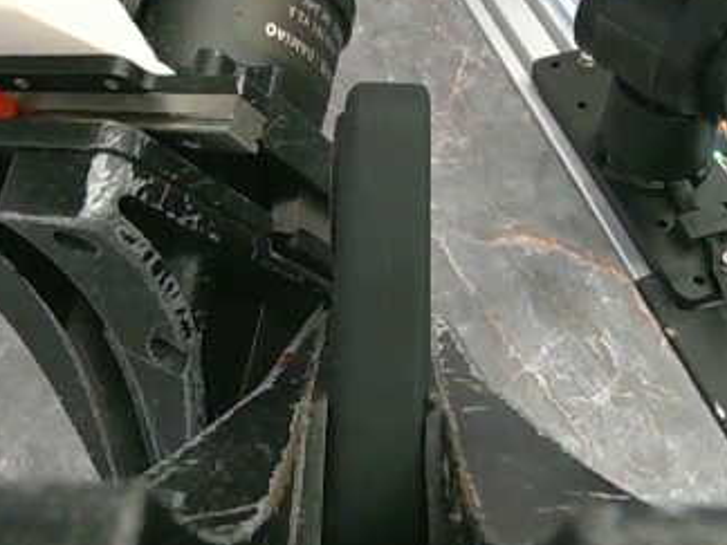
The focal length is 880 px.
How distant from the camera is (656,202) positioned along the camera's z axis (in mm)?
483

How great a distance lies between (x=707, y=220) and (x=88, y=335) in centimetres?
37.9

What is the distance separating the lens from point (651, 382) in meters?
0.432

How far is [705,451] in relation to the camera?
1.343 feet

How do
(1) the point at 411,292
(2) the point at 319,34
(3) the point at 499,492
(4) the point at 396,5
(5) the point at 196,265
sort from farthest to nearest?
(4) the point at 396,5, (2) the point at 319,34, (5) the point at 196,265, (1) the point at 411,292, (3) the point at 499,492

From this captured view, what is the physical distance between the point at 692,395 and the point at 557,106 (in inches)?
7.89

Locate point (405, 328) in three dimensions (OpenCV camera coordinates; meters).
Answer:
(0.005, 0.006, 0.101)

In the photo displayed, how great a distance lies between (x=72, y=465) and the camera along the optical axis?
1.382ft

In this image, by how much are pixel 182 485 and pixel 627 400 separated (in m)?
0.377

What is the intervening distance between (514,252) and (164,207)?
0.359 m

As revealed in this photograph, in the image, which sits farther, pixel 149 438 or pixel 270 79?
pixel 149 438

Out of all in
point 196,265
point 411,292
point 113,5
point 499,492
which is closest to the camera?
point 499,492

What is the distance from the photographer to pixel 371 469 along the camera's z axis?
3.81 inches

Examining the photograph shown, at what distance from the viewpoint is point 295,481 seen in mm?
86

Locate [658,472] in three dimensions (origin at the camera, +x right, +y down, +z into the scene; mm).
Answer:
(136, 91, 405)

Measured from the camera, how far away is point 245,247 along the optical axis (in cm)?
16.3

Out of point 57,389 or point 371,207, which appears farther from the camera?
point 57,389

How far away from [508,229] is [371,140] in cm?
39.2

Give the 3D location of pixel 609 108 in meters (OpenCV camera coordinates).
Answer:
(0.135, -0.090, 0.476)

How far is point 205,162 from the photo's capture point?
0.494 feet

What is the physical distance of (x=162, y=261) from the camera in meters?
0.147

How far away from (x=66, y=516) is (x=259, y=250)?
0.132 m
